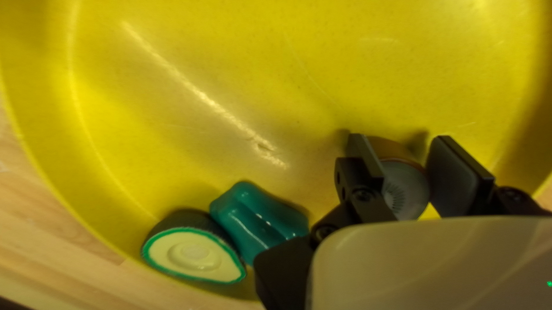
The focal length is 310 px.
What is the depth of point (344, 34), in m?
0.133
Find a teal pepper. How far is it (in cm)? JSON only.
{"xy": [261, 222], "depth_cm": 17.2}
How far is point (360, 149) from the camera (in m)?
0.139
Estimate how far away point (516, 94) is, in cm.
14.9
